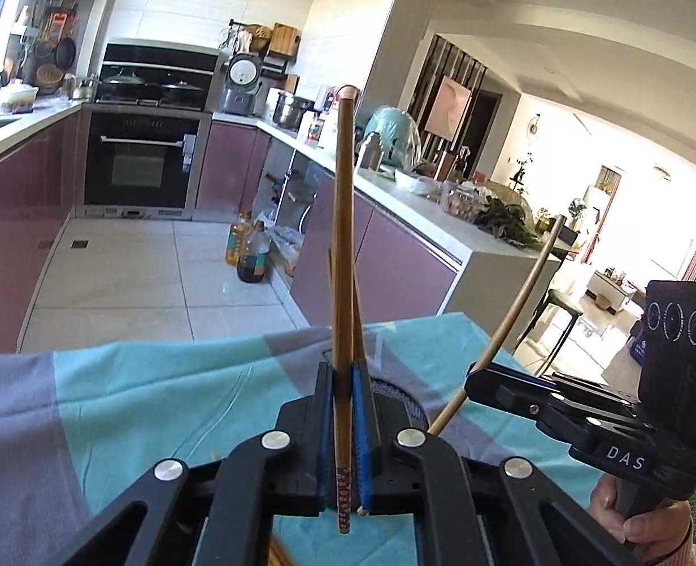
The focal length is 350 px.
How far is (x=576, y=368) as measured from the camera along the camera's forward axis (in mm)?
2793

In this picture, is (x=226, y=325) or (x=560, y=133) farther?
(x=560, y=133)

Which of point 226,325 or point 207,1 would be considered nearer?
point 226,325

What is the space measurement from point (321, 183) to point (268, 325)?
700 millimetres

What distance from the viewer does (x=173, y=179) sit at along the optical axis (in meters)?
2.053

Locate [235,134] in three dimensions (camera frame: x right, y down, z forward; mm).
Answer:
(-745, -986, 2077)

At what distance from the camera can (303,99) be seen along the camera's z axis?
1.884 m

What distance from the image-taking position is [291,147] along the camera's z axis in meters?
1.767

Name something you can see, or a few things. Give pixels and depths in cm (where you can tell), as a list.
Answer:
- wooden chopstick [342, 257]
- oven [142, 165]: 188.8 cm

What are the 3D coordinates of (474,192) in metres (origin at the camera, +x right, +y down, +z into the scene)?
(0.444, -0.315, 1.131)

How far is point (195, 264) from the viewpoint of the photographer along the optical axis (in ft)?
6.048

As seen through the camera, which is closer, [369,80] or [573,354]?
[369,80]

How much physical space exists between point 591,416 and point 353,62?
82.27 inches

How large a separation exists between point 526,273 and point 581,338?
3202mm

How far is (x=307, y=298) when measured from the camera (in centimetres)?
153.8

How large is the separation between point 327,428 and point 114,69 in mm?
2748

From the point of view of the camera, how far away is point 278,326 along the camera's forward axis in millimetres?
1630

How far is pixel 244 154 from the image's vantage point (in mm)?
2192
